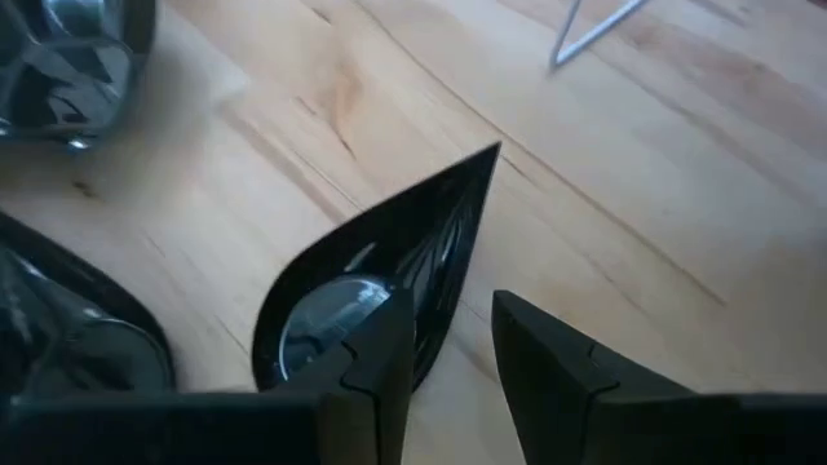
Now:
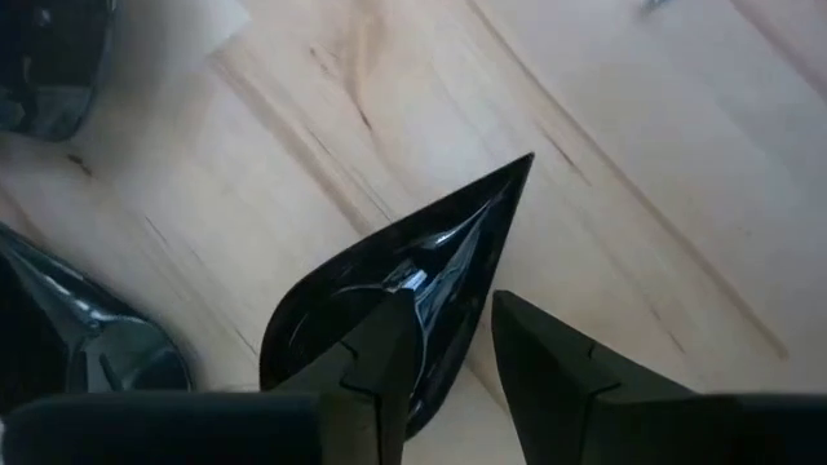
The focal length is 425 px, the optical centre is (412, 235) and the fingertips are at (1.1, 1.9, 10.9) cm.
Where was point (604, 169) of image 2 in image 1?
[548, 175]
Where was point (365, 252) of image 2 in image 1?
[347, 241]
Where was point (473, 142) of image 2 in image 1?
[436, 158]
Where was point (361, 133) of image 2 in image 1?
[342, 154]
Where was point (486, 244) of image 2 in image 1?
[463, 229]
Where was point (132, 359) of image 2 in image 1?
[111, 359]
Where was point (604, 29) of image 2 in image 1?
[526, 85]
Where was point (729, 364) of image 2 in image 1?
[681, 316]
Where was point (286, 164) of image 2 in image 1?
[276, 179]
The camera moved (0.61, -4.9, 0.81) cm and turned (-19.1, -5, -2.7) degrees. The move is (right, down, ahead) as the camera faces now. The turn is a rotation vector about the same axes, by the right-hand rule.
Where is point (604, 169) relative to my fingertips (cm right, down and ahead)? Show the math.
Same point in image 1: (548, 175)
Lens distortion: small
With the camera's turn undone = (548, 175) rotated by (19.1, 5, 2.7) degrees = (615, 21)
Disparity in y = 21 - 169 = -148 px
Pixels from centre = 21 - 235 = -214 px
Depth = (focal length * move down - pixels from centre * move ahead) / disparity = (425 * (-4.9) - (-214) * 0.81) / (-148) = (-2082.5 - (-173.34)) / (-148) = -1909.16 / (-148) = 12.9 cm
Right of the camera = (x - centre x) * depth / focal length = (604 - 412) * 12.9 / 425 = 5.8 cm
Down from the camera = (y - centre y) * depth / focal length = (169 - 235) * 12.9 / 425 = -2.0 cm
From the fingertips = (right, down, depth) - fingertips = (5.8, -2.0, 12.9) - (1.1, 1.9, 10.9) = (4.7, -3.9, 2.0) cm
Between the fingers? no
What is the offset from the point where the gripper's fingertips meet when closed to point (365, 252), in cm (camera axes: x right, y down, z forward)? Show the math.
Same point in image 1: (347, 241)
Lens distortion: small
With the camera's turn undone = (347, 241) rotated by (19.1, 5, 2.7) degrees = (386, 93)
Disparity in y = 93 - 252 = -159 px
Pixels from centre = 93 - 235 = -142 px
Depth = (focal length * move down - pixels from centre * move ahead) / disparity = (425 * (-4.9) - (-142) * 0.81) / (-159) = (-2082.5 - (-115.02)) / (-159) = -1967.48 / (-159) = 12.4 cm
Right of the camera = (x - centre x) * depth / focal length = (365 - 412) * 12.4 / 425 = -1.4 cm
Down from the camera = (y - centre y) * depth / focal length = (252 - 235) * 12.4 / 425 = 0.5 cm
From the fingertips = (right, down, depth) - fingertips = (-1.4, 0.5, 12.4) - (1.1, 1.9, 10.9) = (-2.5, -1.4, 1.5) cm
Between the fingers? no
